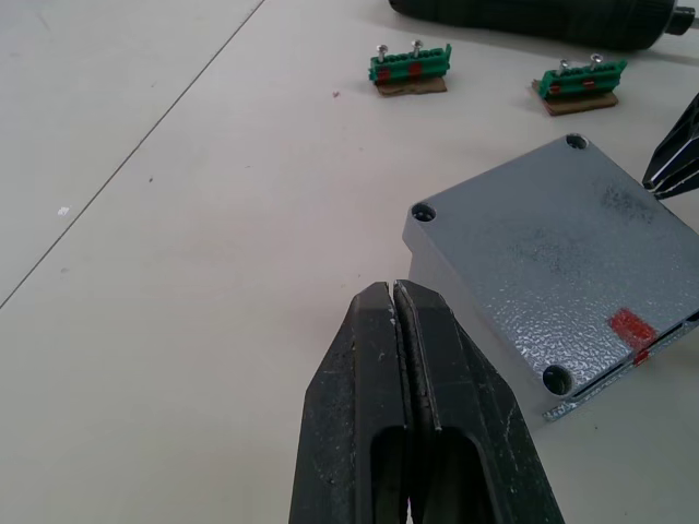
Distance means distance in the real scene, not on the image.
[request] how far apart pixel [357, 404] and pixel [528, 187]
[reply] 97 mm
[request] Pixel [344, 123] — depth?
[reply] 219 mm
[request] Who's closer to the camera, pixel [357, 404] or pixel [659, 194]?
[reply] pixel [357, 404]
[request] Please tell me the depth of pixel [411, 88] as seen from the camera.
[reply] 230 mm
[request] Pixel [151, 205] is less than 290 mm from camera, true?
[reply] yes
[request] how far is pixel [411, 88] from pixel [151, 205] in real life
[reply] 145 mm
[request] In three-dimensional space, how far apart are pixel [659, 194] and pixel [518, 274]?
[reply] 85 mm
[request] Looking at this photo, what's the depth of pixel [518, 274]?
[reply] 114 mm
